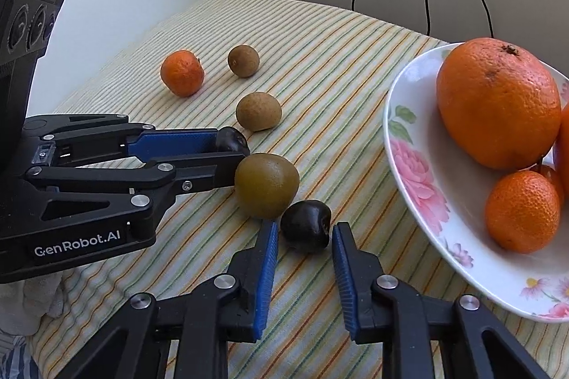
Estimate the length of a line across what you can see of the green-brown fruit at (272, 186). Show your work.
Real size: about 3.0 cm
Edge pixels: (234, 183), (298, 189)
Apparent size = sqrt((298 - 234)^2 + (189 - 183)^2) = 64 px
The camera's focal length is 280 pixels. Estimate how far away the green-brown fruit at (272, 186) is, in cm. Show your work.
Depth = focal length * real size / apparent size = 280 * 3.0 / 64 = 13.1 cm
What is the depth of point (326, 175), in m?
0.149
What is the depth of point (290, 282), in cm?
11.6
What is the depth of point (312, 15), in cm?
26.3
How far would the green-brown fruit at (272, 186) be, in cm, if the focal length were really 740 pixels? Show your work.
Depth = focal length * real size / apparent size = 740 * 3.0 / 64 = 34.7 cm
